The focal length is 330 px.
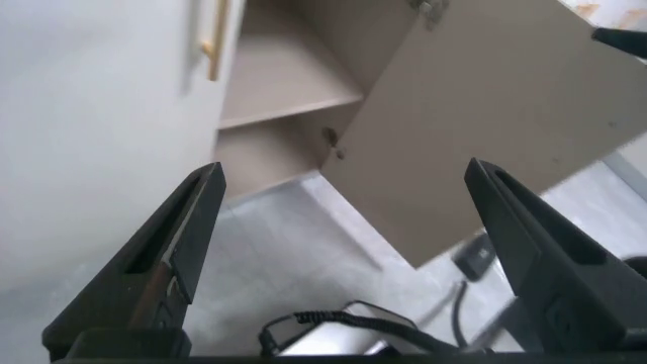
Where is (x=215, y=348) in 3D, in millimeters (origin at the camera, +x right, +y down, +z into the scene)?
(-236, 359, 720)

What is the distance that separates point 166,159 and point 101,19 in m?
0.27

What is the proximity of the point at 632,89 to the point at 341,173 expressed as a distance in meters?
0.62

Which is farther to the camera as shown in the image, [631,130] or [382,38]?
[382,38]

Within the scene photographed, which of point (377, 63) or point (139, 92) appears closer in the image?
point (139, 92)

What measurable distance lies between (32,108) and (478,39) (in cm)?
64.0

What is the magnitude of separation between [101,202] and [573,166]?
0.78 meters

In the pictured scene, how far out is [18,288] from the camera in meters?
0.64

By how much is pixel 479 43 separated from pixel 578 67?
0.15 m

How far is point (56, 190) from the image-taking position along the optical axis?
1.492 ft

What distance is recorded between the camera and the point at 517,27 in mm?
521

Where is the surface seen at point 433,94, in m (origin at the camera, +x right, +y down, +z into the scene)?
(0.222, -0.183, 0.661)

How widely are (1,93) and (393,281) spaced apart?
95.6cm

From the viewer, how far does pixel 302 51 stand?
0.77 metres

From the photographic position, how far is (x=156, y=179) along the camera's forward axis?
56.4 centimetres

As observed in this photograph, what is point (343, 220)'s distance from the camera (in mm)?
1050

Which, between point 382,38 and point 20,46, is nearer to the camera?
point 20,46

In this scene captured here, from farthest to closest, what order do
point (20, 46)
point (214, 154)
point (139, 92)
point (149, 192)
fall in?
point (214, 154) > point (149, 192) > point (139, 92) > point (20, 46)

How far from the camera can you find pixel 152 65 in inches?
14.81

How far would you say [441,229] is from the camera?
30.77 inches

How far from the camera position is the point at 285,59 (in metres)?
0.73

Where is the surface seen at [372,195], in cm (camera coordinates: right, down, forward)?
(13.4, 2.7, 89.1)

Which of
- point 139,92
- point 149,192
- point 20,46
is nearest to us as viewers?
point 20,46
